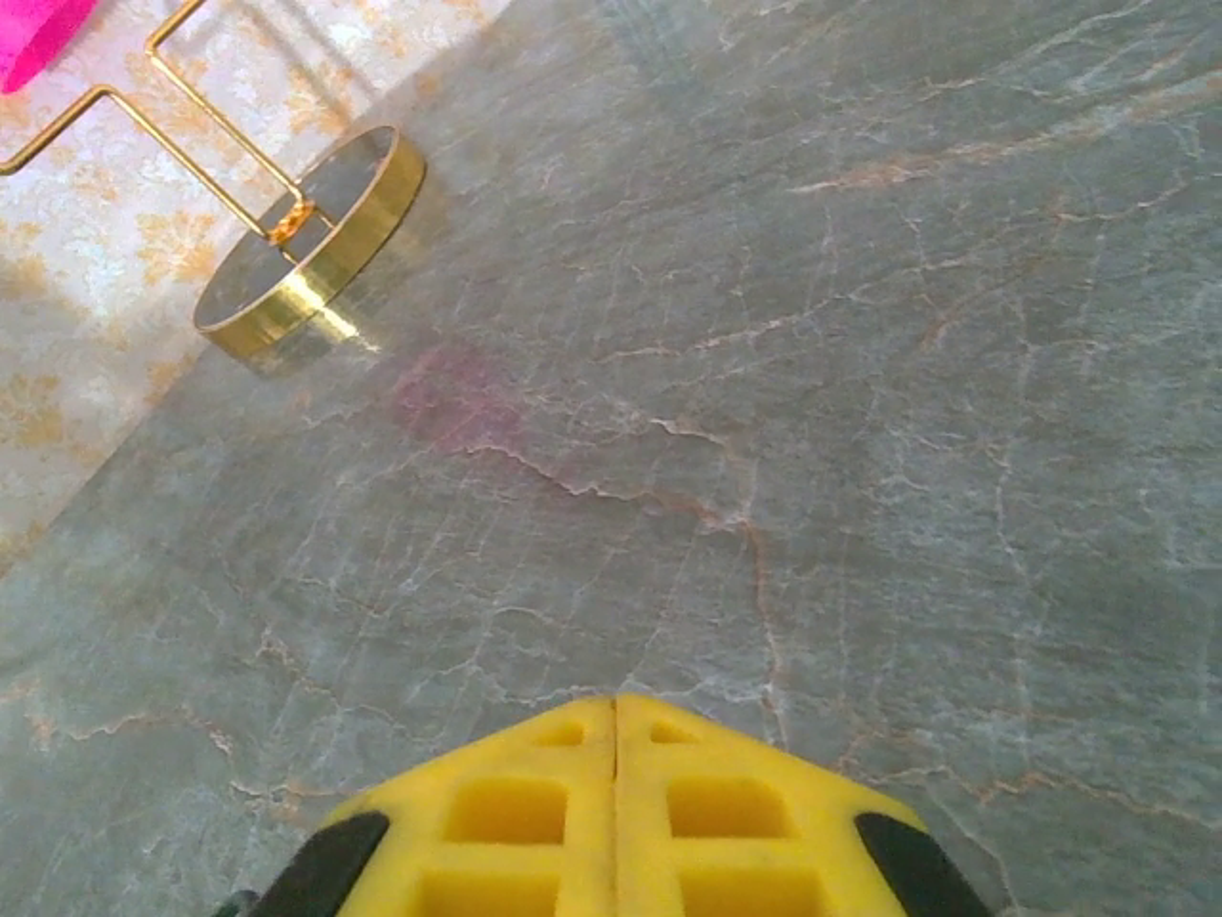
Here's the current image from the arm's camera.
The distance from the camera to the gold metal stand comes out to 0.370 meters.
